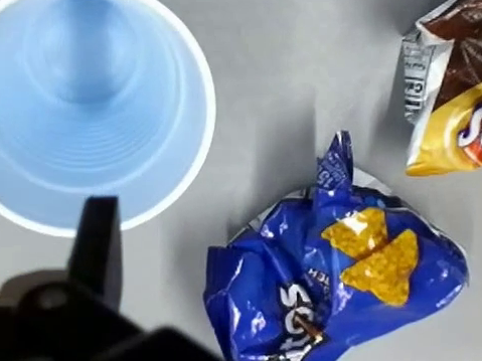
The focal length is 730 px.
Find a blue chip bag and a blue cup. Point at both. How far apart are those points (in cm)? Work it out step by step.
Blue chip bag: at (315, 282), depth ≈ 36.4 cm
Blue cup: at (77, 88), depth ≈ 37.0 cm
Gap across the image ≈ 15.3 cm
Depth gap = 37.0 − 36.4 = 0.6 cm
Straight-line distance = √(gap across the image² + depth gap²) = √(15.3² + 0.6²) = 15.3 cm
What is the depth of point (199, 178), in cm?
39.1
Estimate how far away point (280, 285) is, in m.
0.370
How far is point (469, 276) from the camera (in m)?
0.427
